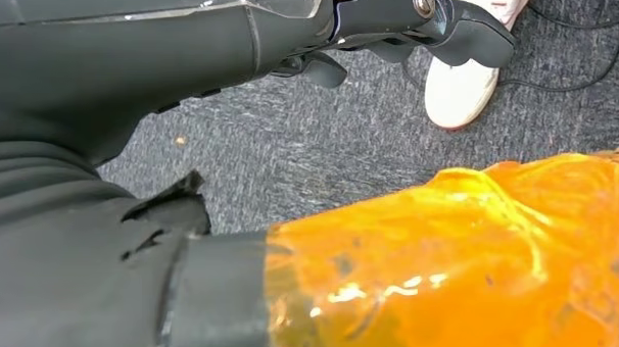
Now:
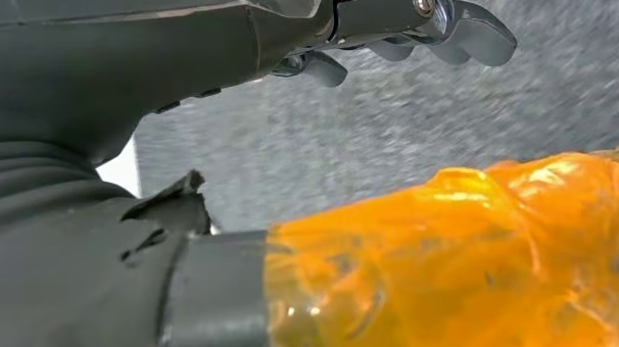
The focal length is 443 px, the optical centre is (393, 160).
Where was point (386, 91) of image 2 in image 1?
[307, 186]
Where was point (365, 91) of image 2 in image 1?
[286, 181]
